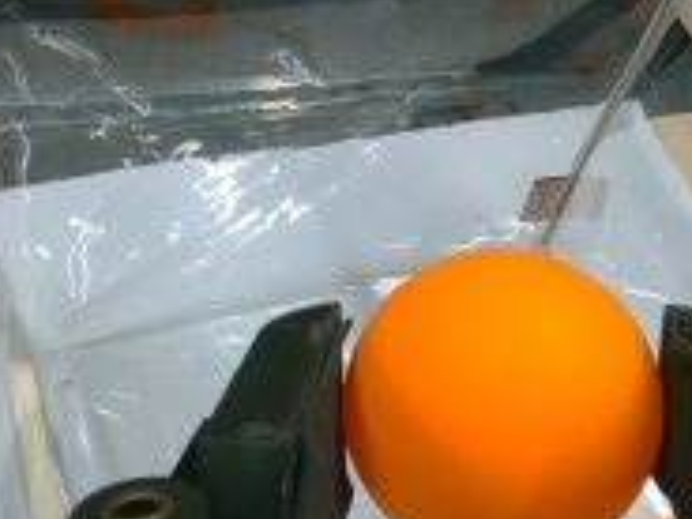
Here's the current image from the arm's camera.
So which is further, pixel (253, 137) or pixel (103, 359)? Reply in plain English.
Comparing pixel (103, 359) and pixel (253, 137), the more distant object is pixel (253, 137).
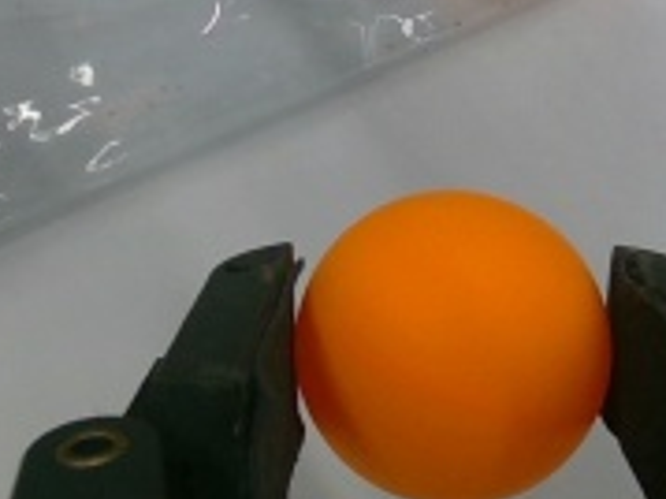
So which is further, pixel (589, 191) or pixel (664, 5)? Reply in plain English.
Comparing pixel (664, 5) and pixel (589, 191), the more distant object is pixel (664, 5).
